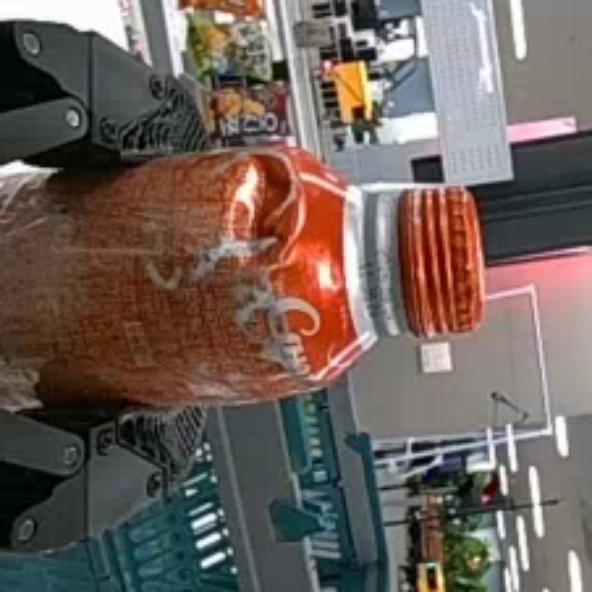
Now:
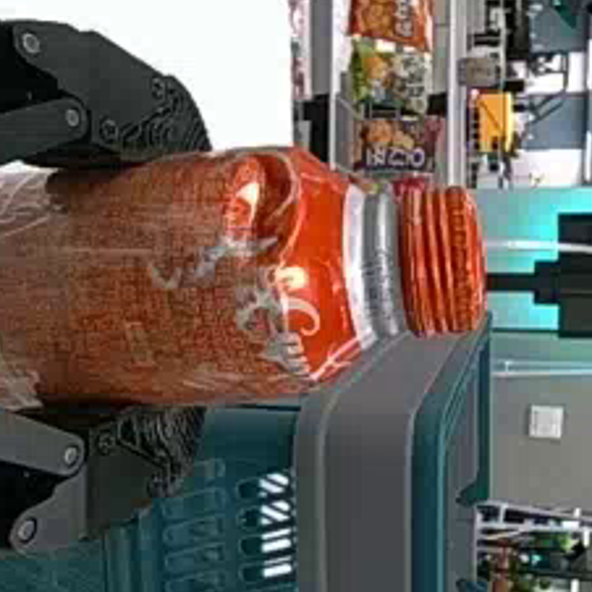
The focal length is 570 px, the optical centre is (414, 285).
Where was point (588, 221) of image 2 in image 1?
[436, 162]
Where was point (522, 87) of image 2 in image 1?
[374, 55]
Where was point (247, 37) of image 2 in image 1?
[79, 7]
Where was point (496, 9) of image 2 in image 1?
out of view
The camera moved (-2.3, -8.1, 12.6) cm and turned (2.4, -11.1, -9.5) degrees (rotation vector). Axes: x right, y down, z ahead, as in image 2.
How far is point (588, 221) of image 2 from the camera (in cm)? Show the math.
In image 1: (436, 162)
Lens distortion: small
Without the rotation = (436, 162) rotated by (-2.4, 11.1, 9.5) degrees = (566, 198)
Shift in y = 198 - 221 = -23 px
Pixels from centre = 198 - 285 = -87 px
Depth = (focal length · move down - pixels from centre · move ahead) / shift = (570 · (-8.1) - (-87) · 12.6) / (-23) = (-4617 - (-1096.2)) / (-23) = -3520.8 / (-23) = 153.1 cm
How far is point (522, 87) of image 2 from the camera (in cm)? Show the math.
In image 1: (374, 55)
Lens distortion: small
Without the rotation = (374, 55) rotated by (-2.4, 11.1, 9.5) degrees = (521, 86)
Shift in x = 521 - 522 = -1 px, too small to triangulate
Estimated depth ≈ 892.3 cm
